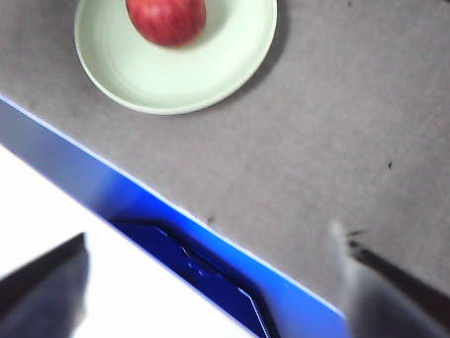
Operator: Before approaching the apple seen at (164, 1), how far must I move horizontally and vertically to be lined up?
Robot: Correction is 1.6 inches to the left and 2.3 inches up.
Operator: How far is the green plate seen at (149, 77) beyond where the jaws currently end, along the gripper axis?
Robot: 12.6 inches.
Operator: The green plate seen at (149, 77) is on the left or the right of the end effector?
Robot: That's left.
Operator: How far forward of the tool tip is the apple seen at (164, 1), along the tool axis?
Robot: 11.5 inches in the pointing direction.
